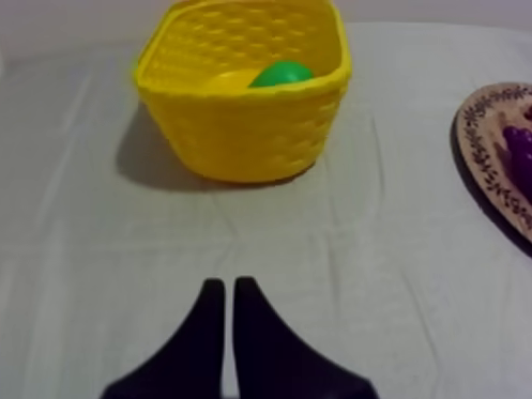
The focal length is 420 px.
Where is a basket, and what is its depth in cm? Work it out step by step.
Pixel: (239, 128)
Edge pixels: (138, 91), (345, 91)
Size in the image = 345 - 138 = 207 px
Real size: about 17.3 cm
Distance = focal length * real size / size in the image = 420 * 17.3 / 207 = 35.1 cm
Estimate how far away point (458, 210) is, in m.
0.340
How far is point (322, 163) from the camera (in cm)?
40.2
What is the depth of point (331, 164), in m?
0.400
